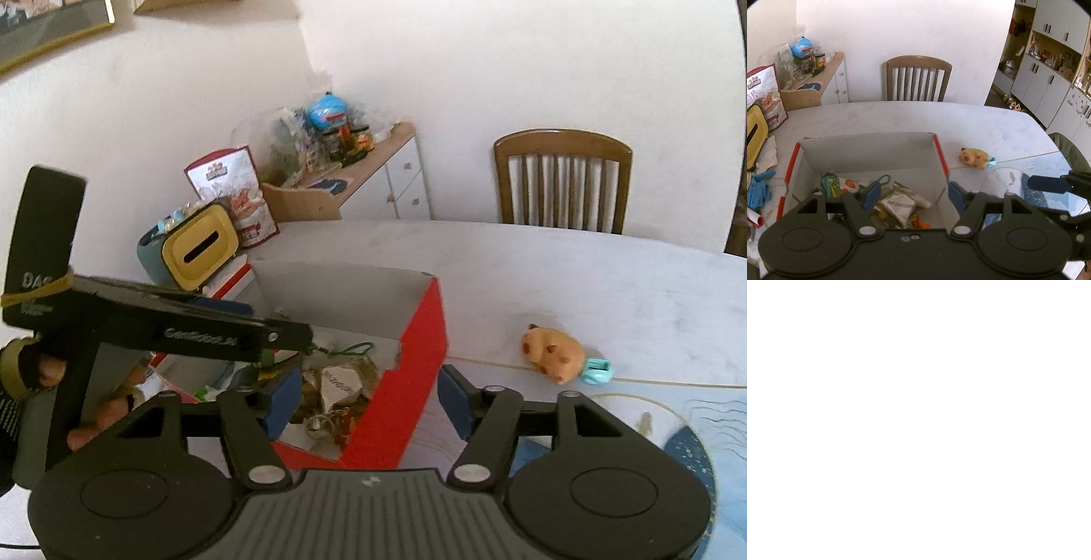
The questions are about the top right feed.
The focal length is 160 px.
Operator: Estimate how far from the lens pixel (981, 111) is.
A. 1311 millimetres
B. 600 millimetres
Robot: B
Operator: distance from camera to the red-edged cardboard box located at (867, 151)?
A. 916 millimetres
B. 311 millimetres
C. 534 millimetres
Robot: B
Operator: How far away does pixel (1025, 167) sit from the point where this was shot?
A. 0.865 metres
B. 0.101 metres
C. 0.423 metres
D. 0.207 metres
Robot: C
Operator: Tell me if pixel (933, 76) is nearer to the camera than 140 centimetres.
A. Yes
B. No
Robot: A
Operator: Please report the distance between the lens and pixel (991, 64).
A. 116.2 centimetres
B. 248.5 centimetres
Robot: A
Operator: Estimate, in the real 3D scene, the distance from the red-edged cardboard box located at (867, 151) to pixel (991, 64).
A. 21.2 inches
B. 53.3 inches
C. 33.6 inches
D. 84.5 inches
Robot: B
